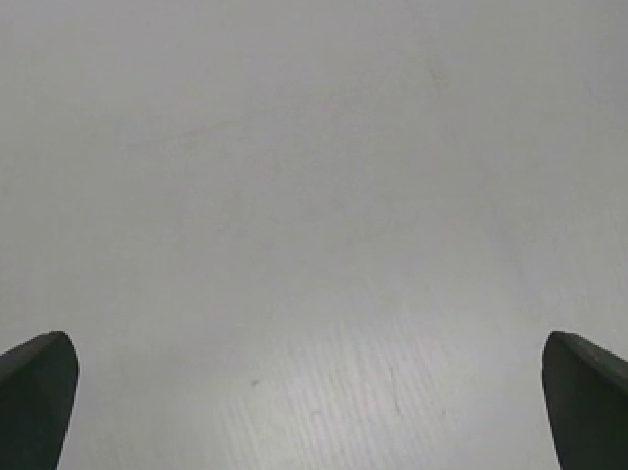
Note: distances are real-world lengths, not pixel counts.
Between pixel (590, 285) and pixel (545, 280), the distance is 3.0 cm.
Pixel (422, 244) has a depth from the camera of 45.6 cm.
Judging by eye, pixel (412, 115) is 47.2 cm from the camera.
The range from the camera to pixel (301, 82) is 46.1 cm.
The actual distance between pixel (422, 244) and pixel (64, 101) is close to 21.0 cm.
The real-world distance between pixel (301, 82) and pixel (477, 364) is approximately 18.7 cm.
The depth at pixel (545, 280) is 46.8 cm.
